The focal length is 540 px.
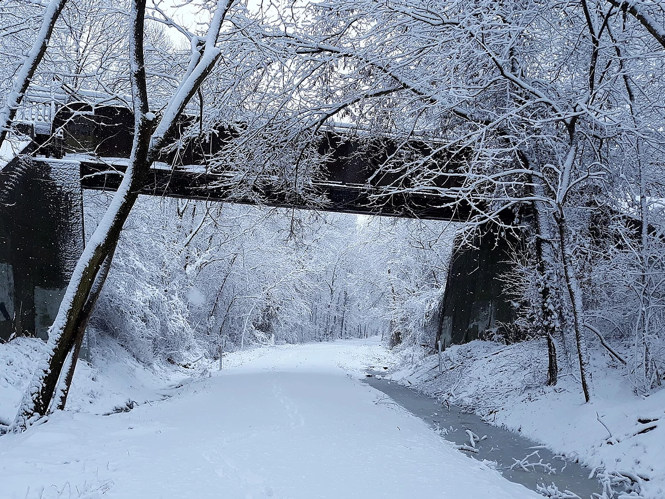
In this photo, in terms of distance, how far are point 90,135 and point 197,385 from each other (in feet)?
24.2

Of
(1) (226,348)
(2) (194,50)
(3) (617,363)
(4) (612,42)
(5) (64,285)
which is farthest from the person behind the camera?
(1) (226,348)

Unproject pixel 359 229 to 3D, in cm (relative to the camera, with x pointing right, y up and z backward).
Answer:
(260, 200, -5363)

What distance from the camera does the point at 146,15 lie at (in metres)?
7.03

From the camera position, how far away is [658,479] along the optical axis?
6663 mm

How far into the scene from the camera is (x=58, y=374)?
7.02 meters

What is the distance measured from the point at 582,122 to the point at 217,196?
7910 mm

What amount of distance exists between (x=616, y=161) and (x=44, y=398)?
10.3m

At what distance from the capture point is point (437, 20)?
304 inches

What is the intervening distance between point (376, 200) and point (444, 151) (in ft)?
8.39

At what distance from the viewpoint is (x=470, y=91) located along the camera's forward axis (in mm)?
9598

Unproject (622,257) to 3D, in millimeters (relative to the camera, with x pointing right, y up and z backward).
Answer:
(4651, -129, -9131)

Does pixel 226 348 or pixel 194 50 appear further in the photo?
pixel 226 348

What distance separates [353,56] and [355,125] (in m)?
2.08

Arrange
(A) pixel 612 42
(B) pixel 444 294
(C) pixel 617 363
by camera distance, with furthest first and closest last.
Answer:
(B) pixel 444 294, (C) pixel 617 363, (A) pixel 612 42

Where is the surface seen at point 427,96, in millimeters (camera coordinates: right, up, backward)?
(1381, 2253, -8126)

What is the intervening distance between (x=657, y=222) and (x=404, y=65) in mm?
5112

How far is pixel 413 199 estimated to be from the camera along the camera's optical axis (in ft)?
46.2

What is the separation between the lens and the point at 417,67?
336 inches

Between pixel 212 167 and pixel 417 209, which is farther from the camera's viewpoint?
pixel 417 209

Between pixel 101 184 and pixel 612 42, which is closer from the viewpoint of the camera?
pixel 612 42

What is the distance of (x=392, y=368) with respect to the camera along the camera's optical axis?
23.4m

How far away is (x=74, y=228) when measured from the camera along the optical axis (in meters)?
13.8
